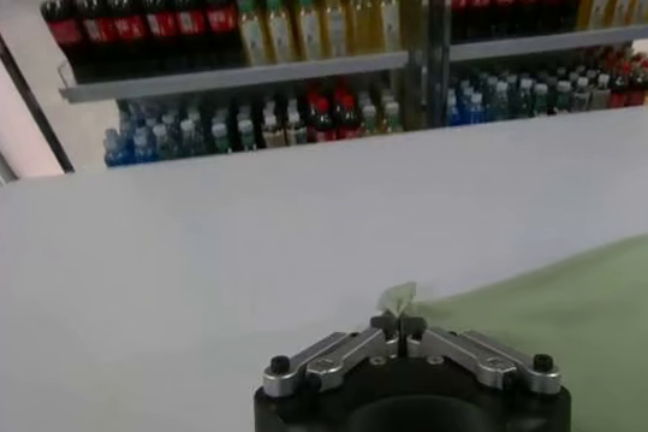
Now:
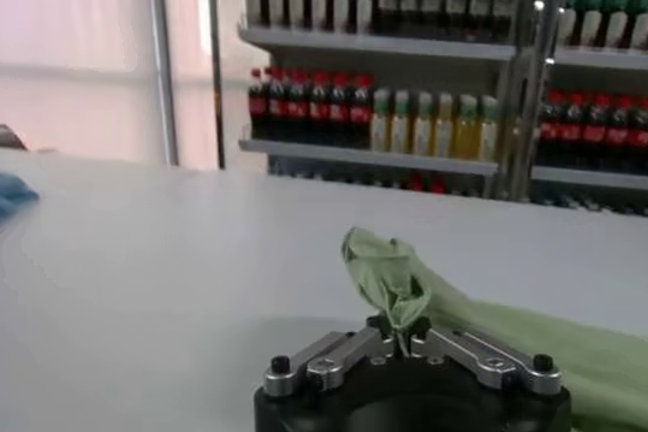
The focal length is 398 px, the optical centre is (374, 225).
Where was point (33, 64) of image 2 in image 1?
out of view
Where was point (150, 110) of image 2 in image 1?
out of view
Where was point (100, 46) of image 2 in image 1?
out of view
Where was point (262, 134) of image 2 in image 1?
[91, 73]
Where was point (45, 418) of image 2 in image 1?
out of view
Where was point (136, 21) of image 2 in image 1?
out of view
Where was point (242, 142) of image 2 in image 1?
[65, 91]
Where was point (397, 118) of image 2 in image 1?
[273, 15]
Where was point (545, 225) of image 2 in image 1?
[540, 156]
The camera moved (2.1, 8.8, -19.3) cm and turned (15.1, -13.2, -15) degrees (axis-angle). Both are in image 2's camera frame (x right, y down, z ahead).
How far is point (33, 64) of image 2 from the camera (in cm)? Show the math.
Match in image 1: out of view, so can't triangulate
Depth by eye ≈ 204.9 cm
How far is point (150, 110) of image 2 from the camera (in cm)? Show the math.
Match in image 1: out of view, so can't triangulate
Depth by eye ≈ 205.0 cm
